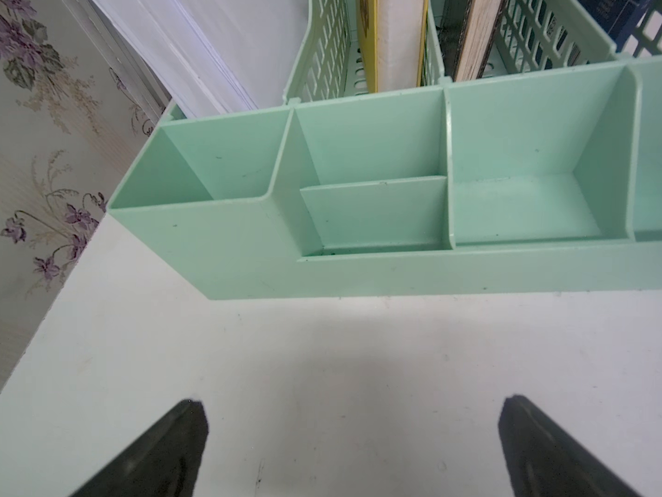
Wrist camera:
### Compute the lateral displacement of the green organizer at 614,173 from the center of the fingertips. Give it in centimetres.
12.2 cm to the right, approximately.

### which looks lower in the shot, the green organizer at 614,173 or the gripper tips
In the shot, the gripper tips appear lower than the green organizer at 614,173.

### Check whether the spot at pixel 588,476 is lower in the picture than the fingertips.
Yes.

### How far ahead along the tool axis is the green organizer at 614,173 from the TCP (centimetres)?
8.2 cm from the fingertips.

